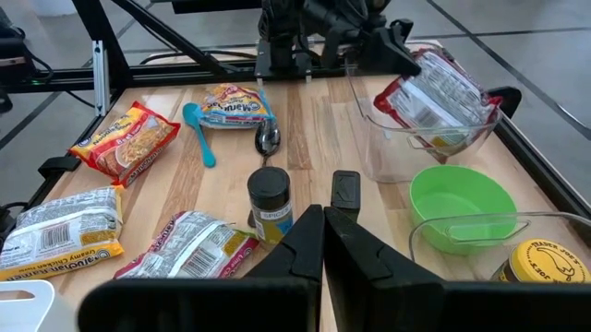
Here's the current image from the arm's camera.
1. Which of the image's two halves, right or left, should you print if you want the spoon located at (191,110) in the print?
Left
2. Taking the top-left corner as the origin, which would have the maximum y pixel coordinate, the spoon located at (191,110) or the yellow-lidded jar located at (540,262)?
The yellow-lidded jar
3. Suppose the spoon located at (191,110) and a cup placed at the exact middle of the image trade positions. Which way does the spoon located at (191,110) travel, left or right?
Right
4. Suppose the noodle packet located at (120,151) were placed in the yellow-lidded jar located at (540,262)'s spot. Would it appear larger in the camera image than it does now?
Yes
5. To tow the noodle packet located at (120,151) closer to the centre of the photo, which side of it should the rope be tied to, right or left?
Right
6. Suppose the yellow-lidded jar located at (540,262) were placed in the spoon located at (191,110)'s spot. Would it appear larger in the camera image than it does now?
No
